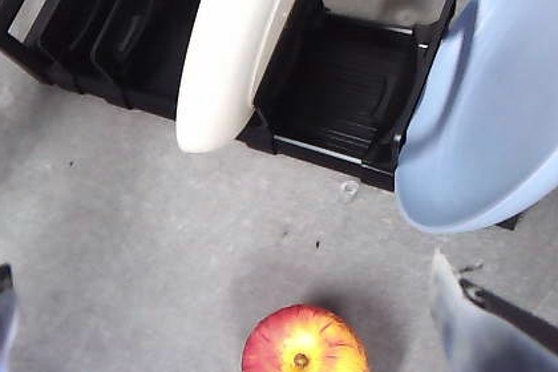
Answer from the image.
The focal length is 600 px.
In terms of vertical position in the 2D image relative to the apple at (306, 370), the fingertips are further up.
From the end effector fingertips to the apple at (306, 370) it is 8.5 inches.
